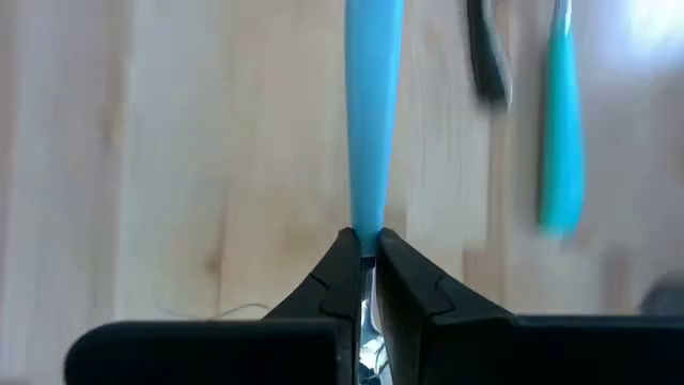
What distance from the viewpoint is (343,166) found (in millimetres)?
170

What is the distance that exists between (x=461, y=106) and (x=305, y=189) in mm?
91

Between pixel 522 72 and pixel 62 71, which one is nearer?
pixel 62 71

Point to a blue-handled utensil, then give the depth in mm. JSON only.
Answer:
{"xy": [373, 107], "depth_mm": 90}

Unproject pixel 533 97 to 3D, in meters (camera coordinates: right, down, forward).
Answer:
(0.104, -0.050, 0.186)

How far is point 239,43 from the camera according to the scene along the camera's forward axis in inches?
6.47

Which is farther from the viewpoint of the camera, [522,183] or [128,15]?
[522,183]

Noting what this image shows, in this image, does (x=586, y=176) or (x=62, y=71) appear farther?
(x=586, y=176)

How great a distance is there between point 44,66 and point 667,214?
328 mm

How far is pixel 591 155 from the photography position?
0.190 meters

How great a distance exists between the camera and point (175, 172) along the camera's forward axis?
159mm

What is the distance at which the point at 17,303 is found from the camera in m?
0.149

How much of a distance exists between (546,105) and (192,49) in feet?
0.589

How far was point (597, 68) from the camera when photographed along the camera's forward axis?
0.192 m

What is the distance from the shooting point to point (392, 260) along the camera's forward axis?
82mm

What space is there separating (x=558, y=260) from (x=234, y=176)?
0.571ft

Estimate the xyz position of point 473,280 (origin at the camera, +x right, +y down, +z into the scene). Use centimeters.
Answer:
(6.9, 4.7, 17.9)

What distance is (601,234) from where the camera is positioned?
190 millimetres
